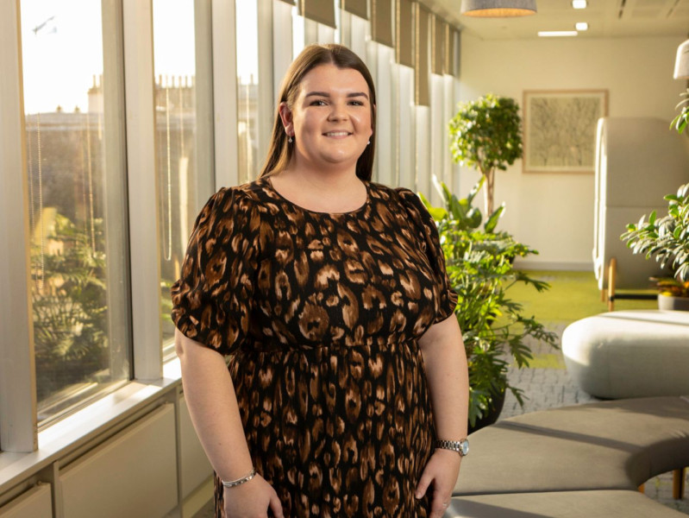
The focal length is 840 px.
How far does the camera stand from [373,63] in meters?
7.11

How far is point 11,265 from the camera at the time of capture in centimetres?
223

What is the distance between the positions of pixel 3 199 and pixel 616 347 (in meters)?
3.57

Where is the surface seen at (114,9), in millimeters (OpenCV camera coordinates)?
(-834, -901, 3031)

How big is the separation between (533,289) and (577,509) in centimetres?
754

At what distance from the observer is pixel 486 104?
10070 mm

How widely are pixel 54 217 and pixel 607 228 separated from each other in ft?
20.0

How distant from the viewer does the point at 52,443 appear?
241cm

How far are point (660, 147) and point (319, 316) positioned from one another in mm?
7025

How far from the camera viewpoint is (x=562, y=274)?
35.4ft

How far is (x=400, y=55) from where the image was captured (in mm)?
7684

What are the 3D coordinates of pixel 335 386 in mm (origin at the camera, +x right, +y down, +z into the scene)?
(-17, 228, 1497)

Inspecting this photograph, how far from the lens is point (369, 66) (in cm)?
702

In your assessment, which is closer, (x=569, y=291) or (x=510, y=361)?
(x=510, y=361)

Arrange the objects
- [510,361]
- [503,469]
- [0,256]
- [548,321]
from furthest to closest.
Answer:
[548,321] > [510,361] > [503,469] > [0,256]

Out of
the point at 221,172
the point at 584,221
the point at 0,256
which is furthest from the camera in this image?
the point at 584,221

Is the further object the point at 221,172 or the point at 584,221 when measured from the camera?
the point at 584,221

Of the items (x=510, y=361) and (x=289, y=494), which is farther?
(x=510, y=361)

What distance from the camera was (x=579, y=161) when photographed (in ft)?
36.6

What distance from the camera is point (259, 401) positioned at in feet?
4.97

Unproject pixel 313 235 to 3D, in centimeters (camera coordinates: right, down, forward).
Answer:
(-6, -4, 151)

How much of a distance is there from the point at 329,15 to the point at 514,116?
212 inches

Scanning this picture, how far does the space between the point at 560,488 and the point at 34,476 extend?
1529 millimetres
